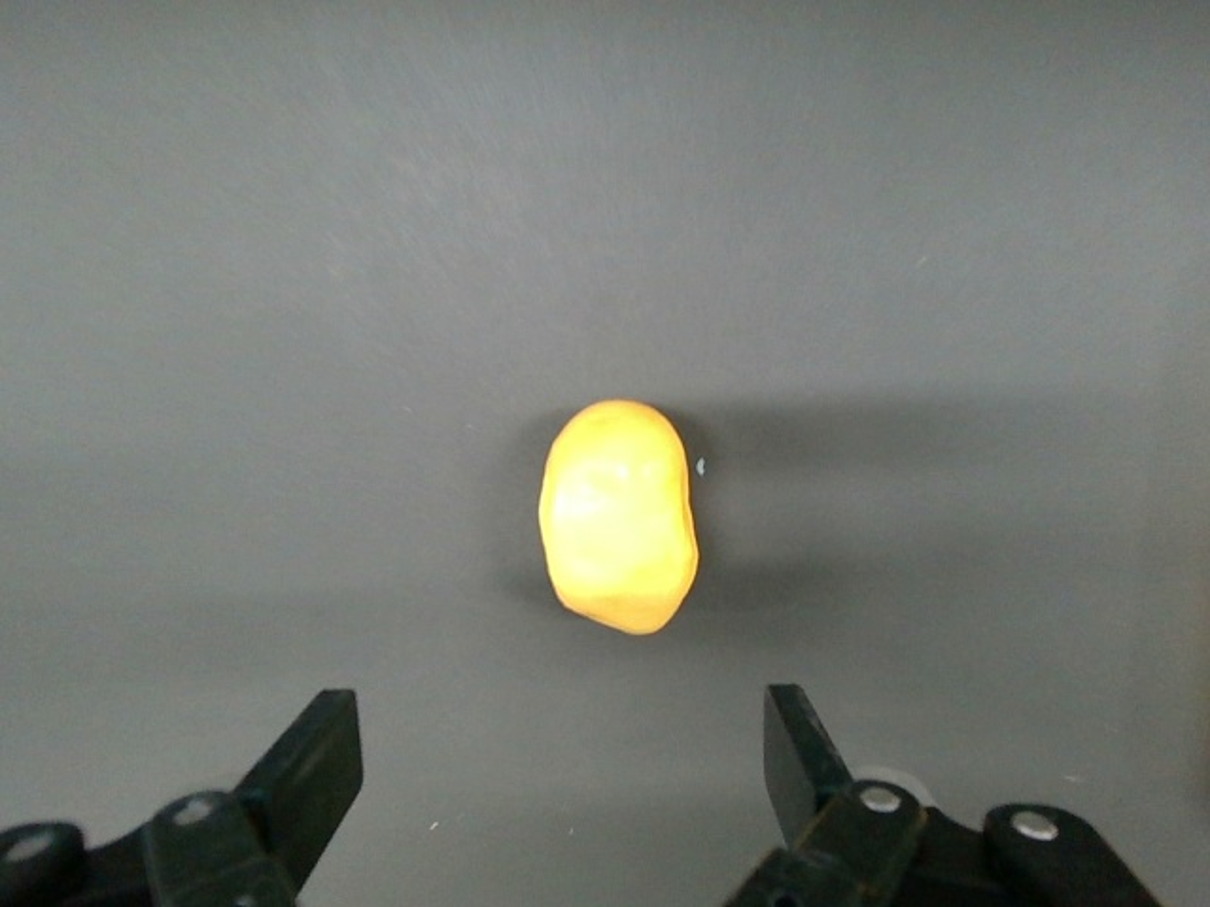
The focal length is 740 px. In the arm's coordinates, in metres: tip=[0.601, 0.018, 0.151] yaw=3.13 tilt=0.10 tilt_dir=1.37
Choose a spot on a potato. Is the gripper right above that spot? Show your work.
Potato: at (619, 516)
Where the gripper would land: (588, 573)
Gap right in the picture ≈ 0.012 m
Gap up in the picture ≈ 0.022 m
Picture right, in the arm's axes = (cos(yaw), sin(yaw)) = (cos(3.13), sin(3.13)) = (-1.000, 0.012)
Picture up, in the arm's axes = (-sin(yaw), cos(yaw)) = (-0.012, -1.000)
Move = gap right * picture right + gap up * picture up = 0.012 * (-1.000, 0.012) + 0.022 * (-0.012, -1.000) = (-0.012, -0.022) m
New position = tip + move = (0.601, 0.018) + (-0.012, -0.022) = (0.589, -0.004) m
Length of the move = sqrt((-0.012)^2 + (-0.022)^2) = 0.025 m
Lined up (within 0.02 m)? 0.025 >= 0.02, so no
